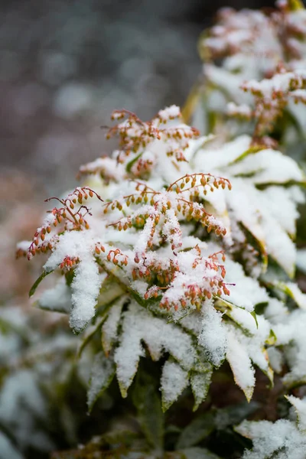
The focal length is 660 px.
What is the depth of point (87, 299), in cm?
34.1
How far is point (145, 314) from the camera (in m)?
0.37
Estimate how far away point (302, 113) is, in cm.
50.6
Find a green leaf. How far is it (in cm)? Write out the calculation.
Pixel: (149, 409)
Edges: (141, 371), (158, 450)
Span in pixels = sqrt((158 - 141)**2 + (450 - 371)**2) = 81 px
Real span ~ 5.0 cm
Distance = focal length * real span / span in pixels = 660 * 5.0 / 81 = 40.7 cm
